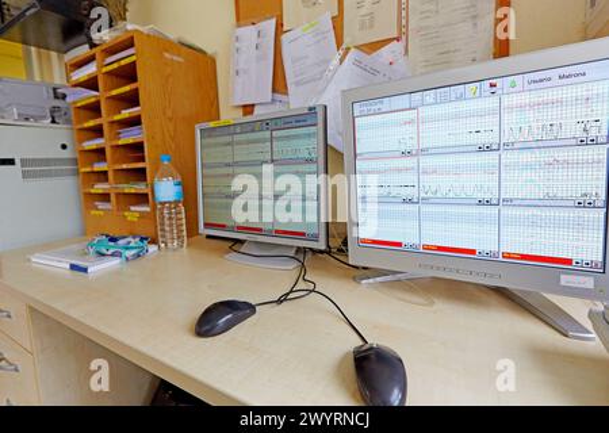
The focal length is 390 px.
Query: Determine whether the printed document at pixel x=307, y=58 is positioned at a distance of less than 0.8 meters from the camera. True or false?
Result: false
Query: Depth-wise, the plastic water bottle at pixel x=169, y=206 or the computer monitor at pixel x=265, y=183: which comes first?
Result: the computer monitor
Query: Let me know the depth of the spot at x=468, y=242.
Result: 69.6 centimeters
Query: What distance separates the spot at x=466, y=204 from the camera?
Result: 69.6 centimeters
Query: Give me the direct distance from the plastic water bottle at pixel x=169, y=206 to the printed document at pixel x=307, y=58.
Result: 59.5 centimeters
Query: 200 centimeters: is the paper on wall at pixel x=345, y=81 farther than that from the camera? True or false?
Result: false
